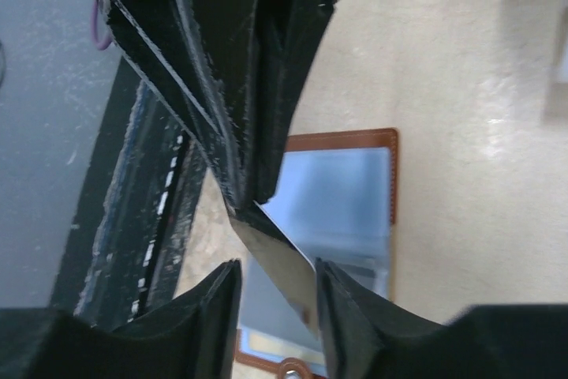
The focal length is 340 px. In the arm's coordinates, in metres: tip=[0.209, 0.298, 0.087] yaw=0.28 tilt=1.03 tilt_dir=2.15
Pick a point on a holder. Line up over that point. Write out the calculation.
Holder: pixel (345, 197)
Where the gripper would land: (278, 254)
Error right in the image ≈ 0.012 m
Error up in the image ≈ 0.033 m
Image right, in the arm's axes = (cos(yaw), sin(yaw)) = (cos(0.28), sin(0.28)) = (0.961, 0.276)
Image up, in the arm's axes = (-sin(yaw), cos(yaw)) = (-0.276, 0.961)
Move = error right · image right + error up · image up = 0.012 · (0.961, 0.276) + 0.033 · (-0.276, 0.961) = (0.002, 0.035) m
New position = tip + move = (0.209, 0.298) + (0.002, 0.035) = (0.211, 0.333) m
Distance to move = √(0.002² + 0.035²) = 0.035 m
Lined up to begin with (within 0.02 m)? 0.035 ≥ 0.02, so no
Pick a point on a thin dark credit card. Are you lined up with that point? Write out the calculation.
Thin dark credit card: pixel (278, 257)
Where the gripper would land: (278, 254)
Error right in the image ≈ 0.011 m
Error up in the image ≈ 0.000 m
Image right, in the arm's axes = (cos(yaw), sin(yaw)) = (cos(0.28), sin(0.28)) = (0.961, 0.276)
Image up, in the arm's axes = (-sin(yaw), cos(yaw)) = (-0.276, 0.961)
Move = error right · image right + error up · image up = 0.011 · (0.961, 0.276) + 0.000 · (-0.276, 0.961) = (0.011, 0.003) m
New position = tip + move = (0.209, 0.298) + (0.011, 0.003) = (0.220, 0.301) m
Distance to move = √(0.011² + 0.003²) = 0.011 m
Lined up (within 0.02 m)? 0.011 < 0.02, so yes
